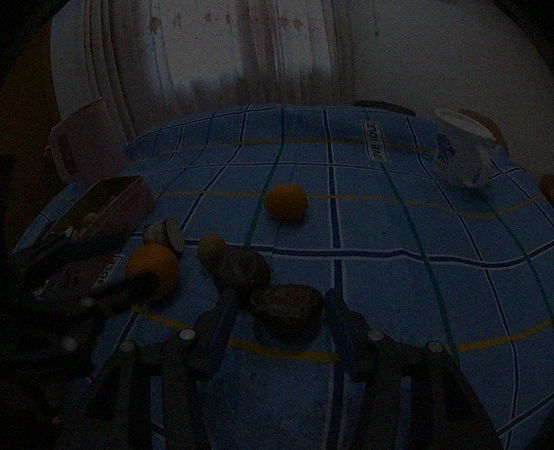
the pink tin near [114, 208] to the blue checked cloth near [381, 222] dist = 28 cm
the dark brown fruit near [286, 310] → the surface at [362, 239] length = 10 cm
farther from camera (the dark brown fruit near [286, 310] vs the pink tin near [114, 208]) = the pink tin
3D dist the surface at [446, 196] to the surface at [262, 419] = 30 cm
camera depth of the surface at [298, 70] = 133 cm
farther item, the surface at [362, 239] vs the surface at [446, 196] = the surface at [446, 196]
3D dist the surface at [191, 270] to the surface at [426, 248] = 20 cm
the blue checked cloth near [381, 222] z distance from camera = 18 cm
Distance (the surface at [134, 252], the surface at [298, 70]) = 184 cm
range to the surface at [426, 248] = 15 cm
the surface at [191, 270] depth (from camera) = 17 cm
